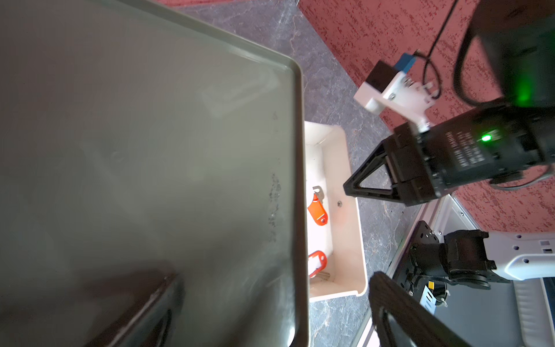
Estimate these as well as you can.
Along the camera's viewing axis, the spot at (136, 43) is 13cm out.
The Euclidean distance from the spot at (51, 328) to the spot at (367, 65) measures 77cm.
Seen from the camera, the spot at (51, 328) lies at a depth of 8cm.
